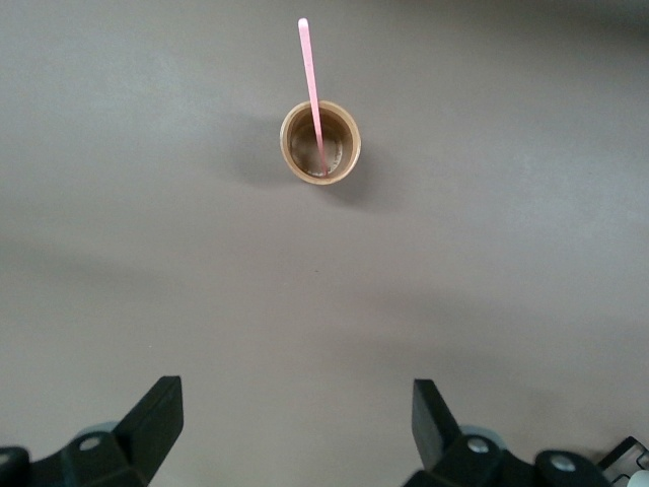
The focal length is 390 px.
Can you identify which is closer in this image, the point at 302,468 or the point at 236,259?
the point at 236,259

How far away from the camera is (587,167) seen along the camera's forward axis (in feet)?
1.73

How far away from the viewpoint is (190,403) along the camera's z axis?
0.57 metres

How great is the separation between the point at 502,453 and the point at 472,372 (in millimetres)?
514

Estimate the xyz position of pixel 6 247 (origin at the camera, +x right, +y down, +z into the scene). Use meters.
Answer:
(-0.429, 0.003, 0.520)

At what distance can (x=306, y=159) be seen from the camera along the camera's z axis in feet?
1.64

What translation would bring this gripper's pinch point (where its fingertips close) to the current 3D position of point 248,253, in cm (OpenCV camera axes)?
(-9.5, -4.9, 36.8)

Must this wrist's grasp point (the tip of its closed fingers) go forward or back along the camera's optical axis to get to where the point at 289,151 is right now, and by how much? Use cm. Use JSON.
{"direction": "forward", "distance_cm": 25.5}

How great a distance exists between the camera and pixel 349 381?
0.57 meters

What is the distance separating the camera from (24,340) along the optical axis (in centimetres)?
54.3

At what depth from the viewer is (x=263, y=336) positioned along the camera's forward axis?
552 millimetres

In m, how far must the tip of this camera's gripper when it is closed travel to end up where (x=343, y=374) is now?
0.42

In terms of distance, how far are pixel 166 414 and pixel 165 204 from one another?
0.43 m

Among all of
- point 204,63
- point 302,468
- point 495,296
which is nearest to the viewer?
point 204,63

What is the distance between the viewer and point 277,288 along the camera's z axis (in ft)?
1.77

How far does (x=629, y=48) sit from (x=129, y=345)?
30.56 inches

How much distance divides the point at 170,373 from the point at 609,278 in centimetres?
64.0

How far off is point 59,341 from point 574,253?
2.402 ft

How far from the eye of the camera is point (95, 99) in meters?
0.49

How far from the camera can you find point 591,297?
55.7 centimetres

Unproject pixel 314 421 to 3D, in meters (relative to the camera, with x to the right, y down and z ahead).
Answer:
(-0.018, 0.261, 0.577)

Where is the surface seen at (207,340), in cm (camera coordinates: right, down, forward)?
(-16.8, 13.4, 55.1)

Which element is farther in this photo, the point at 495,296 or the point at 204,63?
the point at 495,296

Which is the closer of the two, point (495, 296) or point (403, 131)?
point (403, 131)

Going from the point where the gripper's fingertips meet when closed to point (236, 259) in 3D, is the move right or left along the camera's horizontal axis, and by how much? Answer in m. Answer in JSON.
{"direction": "left", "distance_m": 0.112}

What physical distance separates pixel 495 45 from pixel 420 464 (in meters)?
0.60

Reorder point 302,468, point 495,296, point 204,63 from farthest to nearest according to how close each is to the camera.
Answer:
point 302,468 → point 495,296 → point 204,63
